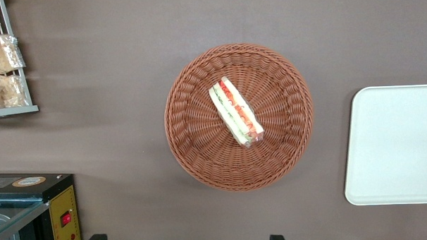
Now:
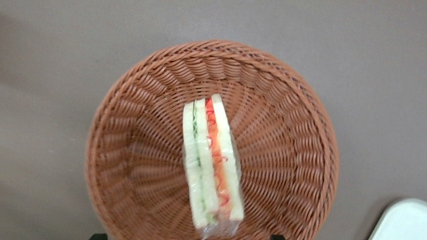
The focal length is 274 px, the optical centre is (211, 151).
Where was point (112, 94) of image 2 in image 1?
[169, 100]
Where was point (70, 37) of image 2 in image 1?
[129, 82]
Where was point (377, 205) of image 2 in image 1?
[346, 100]
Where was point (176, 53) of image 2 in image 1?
[193, 64]
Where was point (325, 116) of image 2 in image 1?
[286, 62]
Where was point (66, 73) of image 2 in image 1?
[135, 103]
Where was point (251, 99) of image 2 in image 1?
[244, 71]
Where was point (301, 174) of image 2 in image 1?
[290, 100]
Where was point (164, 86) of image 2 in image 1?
[192, 85]
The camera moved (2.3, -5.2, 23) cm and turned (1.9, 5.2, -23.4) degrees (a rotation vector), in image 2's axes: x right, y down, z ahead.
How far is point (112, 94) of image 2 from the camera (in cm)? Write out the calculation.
Same point in image 1: (169, 100)
Lens distortion: small
Without the rotation = (169, 100) rotated by (-1.9, -5.2, 23.4) degrees = (166, 91)
Disparity in x = 166 − 112 = 54 px
Pixels from centre = 166 − 211 = -45 px
Depth = (focal length × move right − pixels from centre × move ahead) ÷ disparity = (274 × 2.3 − (-45) × 23) ÷ 54 = (630.2 − (-1035)) ÷ 54 = 1665.2 ÷ 54 = 30.8 cm
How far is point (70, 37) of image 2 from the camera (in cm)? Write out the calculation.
Same point in image 1: (129, 82)
Lens distortion: small
Without the rotation = (129, 82) rotated by (-1.9, -5.2, 23.4) degrees = (136, 57)
Disparity in x = 136 − 70 = 66 px
Pixels from centre = 136 − 211 = -75 px
Depth = (focal length × move right − pixels from centre × move ahead) ÷ disparity = (274 × 2.3 − (-75) × 23) ÷ 66 = (630.2 − (-1725)) ÷ 66 = 2355.2 ÷ 66 = 35.7 cm
